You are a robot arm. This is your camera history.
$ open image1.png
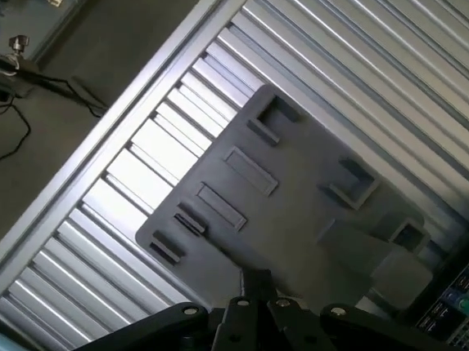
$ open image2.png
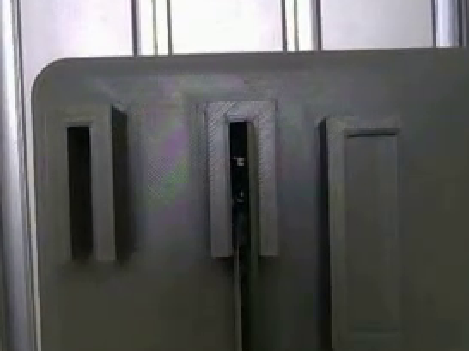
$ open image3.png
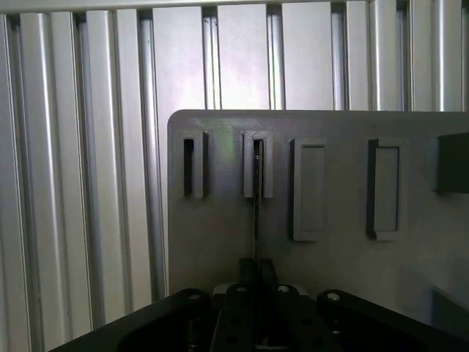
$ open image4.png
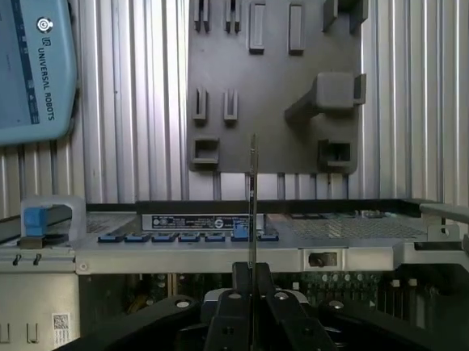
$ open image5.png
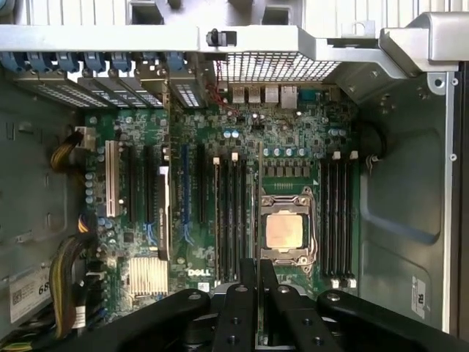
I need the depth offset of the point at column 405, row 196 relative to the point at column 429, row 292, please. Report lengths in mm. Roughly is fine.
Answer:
33 millimetres
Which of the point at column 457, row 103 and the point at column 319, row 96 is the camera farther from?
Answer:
The point at column 319, row 96
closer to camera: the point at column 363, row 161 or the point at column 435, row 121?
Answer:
The point at column 435, row 121
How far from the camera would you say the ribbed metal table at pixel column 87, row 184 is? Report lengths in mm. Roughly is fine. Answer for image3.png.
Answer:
180 millimetres
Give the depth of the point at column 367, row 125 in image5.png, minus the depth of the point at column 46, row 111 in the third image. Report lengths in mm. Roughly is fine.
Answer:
142 millimetres
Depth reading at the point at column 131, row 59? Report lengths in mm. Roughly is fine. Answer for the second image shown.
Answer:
173 millimetres
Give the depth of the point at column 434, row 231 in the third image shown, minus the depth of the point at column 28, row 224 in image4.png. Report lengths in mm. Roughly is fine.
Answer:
-48 millimetres
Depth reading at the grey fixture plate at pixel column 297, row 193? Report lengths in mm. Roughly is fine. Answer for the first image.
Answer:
322 millimetres
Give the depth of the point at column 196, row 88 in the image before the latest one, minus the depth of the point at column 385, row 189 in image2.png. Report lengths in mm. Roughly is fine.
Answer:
200 millimetres
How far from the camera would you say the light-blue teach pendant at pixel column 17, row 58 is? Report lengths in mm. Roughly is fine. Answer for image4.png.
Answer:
342 millimetres
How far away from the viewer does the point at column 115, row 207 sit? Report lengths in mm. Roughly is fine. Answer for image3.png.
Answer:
179 millimetres
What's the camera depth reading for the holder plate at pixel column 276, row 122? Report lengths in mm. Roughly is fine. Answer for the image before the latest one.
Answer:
386 millimetres
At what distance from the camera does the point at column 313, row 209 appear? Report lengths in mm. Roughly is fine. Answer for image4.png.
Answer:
378 millimetres
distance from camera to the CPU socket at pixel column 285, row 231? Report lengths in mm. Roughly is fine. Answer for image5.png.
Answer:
334 millimetres
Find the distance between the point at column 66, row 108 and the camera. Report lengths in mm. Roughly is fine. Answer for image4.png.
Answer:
348 millimetres
